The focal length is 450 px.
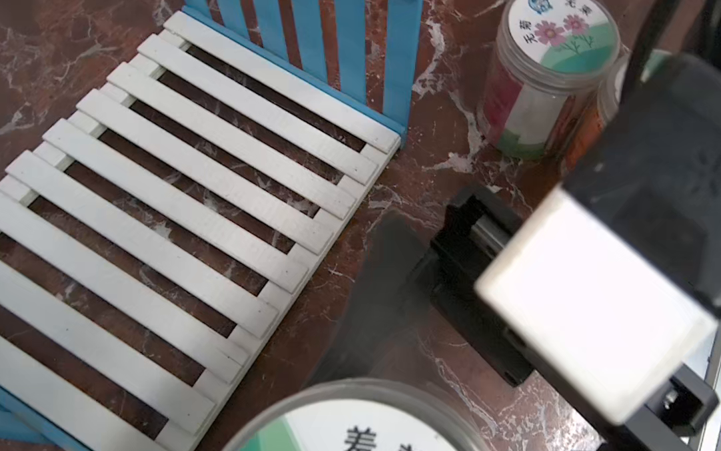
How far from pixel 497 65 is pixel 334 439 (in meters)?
0.29

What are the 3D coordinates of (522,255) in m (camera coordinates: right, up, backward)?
(0.026, -0.005, -0.069)

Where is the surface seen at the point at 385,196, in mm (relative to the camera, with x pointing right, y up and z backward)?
(22, 19, -352)

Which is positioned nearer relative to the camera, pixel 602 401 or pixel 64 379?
pixel 602 401

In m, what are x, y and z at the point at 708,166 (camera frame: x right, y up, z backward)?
(0.050, 0.008, -0.059)

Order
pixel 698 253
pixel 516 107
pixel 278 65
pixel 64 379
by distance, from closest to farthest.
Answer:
pixel 698 253
pixel 64 379
pixel 516 107
pixel 278 65

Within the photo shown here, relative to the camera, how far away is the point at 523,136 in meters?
0.35

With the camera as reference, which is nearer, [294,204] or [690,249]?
[690,249]

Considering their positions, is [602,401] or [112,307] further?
[112,307]

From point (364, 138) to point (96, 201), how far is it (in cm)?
18.8

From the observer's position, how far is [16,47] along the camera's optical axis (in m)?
0.41

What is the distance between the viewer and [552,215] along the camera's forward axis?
67mm

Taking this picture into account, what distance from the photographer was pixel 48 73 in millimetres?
404

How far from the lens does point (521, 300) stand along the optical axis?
0.07m

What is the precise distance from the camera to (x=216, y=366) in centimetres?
27.6

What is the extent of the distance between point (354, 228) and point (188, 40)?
0.658 feet

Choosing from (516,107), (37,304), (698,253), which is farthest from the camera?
(516,107)

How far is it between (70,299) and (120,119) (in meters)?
0.13

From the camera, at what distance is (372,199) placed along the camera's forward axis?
0.35 meters

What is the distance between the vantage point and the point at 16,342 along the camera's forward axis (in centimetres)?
29.9

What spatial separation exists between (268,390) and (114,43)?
0.31 metres

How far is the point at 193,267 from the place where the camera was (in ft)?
1.00

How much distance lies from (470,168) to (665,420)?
259 mm
